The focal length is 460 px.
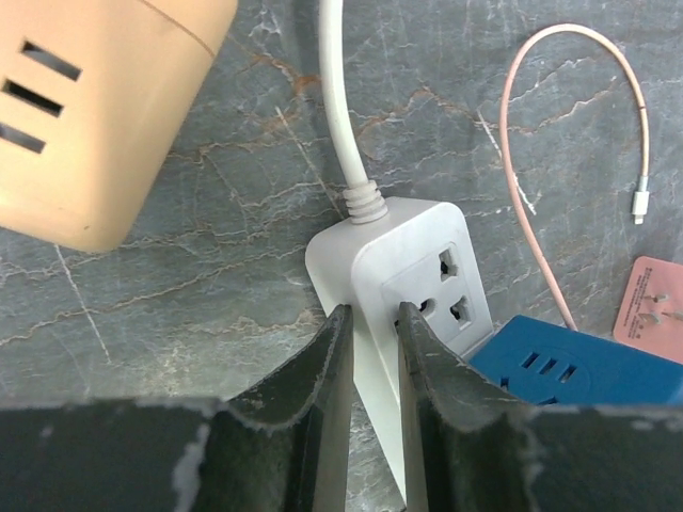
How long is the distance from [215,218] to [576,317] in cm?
22.6

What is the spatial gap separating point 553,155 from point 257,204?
154 mm

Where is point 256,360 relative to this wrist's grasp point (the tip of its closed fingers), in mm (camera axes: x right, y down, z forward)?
(-41, 18, 20)

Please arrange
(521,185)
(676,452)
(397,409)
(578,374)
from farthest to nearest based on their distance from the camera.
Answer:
(521,185), (397,409), (578,374), (676,452)

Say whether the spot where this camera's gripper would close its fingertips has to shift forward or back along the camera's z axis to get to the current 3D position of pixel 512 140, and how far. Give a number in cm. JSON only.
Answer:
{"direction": "forward", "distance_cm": 5.7}

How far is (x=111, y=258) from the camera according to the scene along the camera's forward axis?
13.8 centimetres

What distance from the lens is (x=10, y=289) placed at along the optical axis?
12.8 centimetres

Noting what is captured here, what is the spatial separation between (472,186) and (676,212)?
206mm

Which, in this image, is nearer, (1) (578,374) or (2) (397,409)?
(1) (578,374)

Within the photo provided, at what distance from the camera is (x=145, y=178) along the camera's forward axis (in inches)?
3.45

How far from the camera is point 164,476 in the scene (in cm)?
3.3

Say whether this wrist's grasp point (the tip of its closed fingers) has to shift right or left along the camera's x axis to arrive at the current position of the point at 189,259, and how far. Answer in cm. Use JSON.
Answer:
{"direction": "left", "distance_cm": 5.8}

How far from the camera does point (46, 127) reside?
75mm

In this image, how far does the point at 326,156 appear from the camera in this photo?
16.2cm

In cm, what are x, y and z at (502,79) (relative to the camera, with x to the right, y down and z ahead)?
(7.0, -7.7, 19.4)

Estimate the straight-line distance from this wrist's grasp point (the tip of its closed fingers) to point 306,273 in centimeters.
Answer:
3.4

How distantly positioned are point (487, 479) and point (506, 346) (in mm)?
127

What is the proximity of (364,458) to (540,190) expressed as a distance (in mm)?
155

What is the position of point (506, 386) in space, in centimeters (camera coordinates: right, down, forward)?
(5.3, 4.2, 14.4)

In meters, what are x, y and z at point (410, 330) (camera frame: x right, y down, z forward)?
(0.017, 0.019, 0.115)

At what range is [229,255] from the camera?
15.5 cm

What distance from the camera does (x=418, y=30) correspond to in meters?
0.168

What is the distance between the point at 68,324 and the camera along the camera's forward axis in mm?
137

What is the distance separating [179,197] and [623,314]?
0.948 ft

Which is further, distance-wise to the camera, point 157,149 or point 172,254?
point 172,254

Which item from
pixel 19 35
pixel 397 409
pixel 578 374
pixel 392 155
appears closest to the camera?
pixel 19 35

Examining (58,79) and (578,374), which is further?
(578,374)
